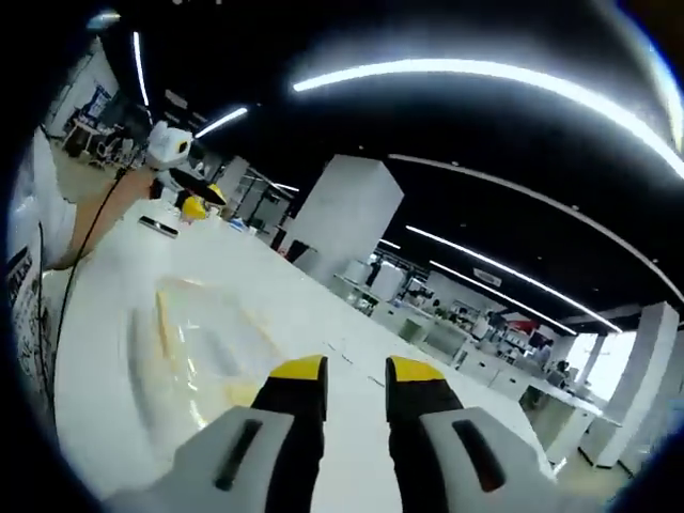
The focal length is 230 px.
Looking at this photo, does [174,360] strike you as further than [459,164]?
No

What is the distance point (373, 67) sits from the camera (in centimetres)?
155.7

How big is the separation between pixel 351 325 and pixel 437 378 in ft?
2.603

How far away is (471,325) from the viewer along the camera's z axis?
172.82 inches

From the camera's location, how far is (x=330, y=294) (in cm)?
129.4

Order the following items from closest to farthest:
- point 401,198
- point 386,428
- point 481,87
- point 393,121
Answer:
point 386,428 → point 481,87 → point 393,121 → point 401,198

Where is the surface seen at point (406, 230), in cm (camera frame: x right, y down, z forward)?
(116.6, -67.7, 490.1)

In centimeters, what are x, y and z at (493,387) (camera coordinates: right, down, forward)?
(140.1, 127.8, 169.1)

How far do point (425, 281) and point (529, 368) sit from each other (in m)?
3.090

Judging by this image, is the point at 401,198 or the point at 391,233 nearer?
the point at 401,198

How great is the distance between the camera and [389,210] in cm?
387.4

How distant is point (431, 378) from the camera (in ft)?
0.301

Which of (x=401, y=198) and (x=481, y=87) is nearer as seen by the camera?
(x=481, y=87)

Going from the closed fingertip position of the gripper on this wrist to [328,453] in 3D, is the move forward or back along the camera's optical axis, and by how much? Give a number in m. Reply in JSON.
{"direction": "forward", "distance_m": 0.066}

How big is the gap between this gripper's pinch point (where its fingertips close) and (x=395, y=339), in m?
0.949

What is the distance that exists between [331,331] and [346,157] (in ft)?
11.845

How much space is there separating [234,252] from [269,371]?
769 mm

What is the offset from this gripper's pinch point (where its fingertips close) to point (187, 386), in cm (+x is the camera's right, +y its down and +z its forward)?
(-20.0, 8.7, 4.5)

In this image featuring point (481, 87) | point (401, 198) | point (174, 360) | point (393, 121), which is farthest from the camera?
point (401, 198)

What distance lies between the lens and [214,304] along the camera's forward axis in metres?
0.399

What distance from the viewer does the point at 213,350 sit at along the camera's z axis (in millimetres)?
268

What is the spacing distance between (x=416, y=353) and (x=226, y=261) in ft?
2.848

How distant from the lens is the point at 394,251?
5260 mm

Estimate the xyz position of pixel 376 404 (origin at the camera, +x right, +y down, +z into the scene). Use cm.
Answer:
(4.3, 27.4, 36.6)

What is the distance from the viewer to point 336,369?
0.440 metres

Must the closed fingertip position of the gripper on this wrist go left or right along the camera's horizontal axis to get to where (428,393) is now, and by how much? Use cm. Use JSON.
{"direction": "right", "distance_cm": 2.0}

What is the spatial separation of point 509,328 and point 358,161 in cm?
472.8
